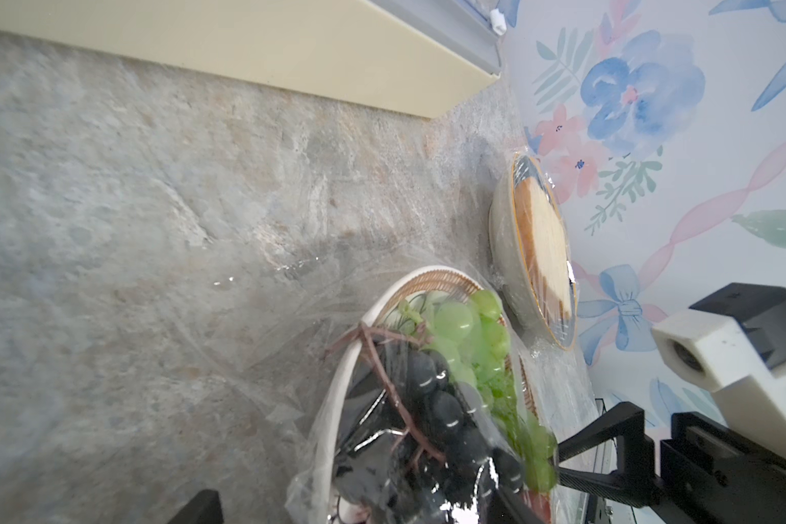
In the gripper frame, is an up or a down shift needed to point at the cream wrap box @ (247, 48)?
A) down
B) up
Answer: B)
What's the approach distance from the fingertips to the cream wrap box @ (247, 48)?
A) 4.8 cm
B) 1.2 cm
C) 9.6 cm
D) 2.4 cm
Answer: C)
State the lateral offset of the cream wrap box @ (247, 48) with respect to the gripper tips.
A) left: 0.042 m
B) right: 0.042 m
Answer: A)
